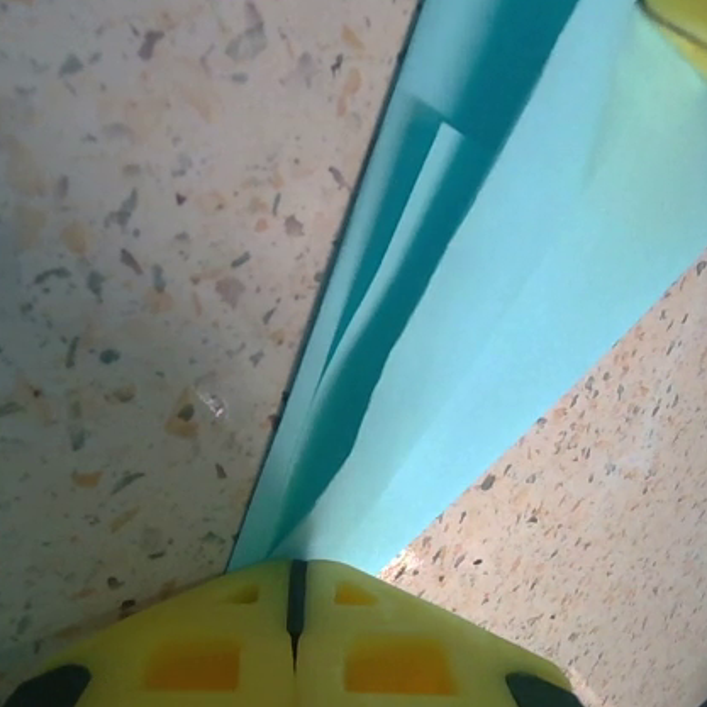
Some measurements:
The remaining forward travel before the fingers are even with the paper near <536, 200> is 2.9 centimetres.
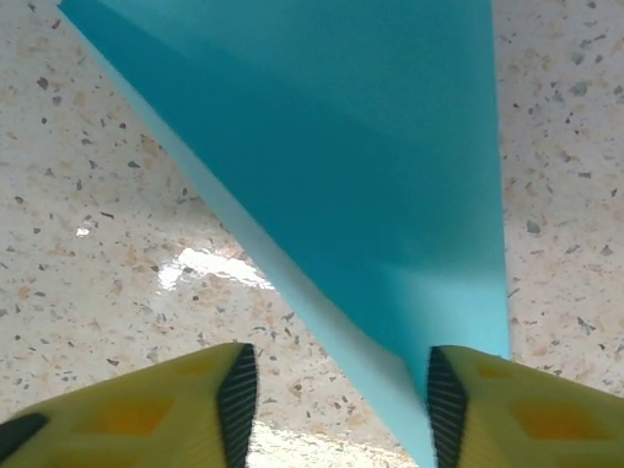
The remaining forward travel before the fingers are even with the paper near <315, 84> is 3.7 centimetres.
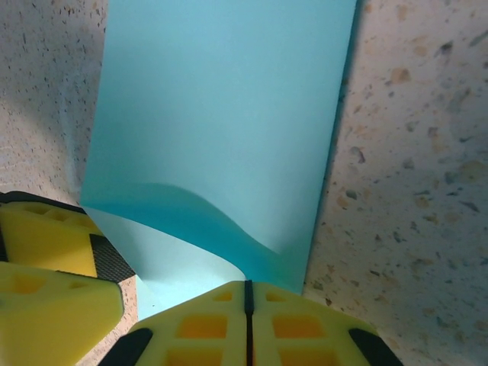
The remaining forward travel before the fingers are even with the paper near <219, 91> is 3.0 centimetres.
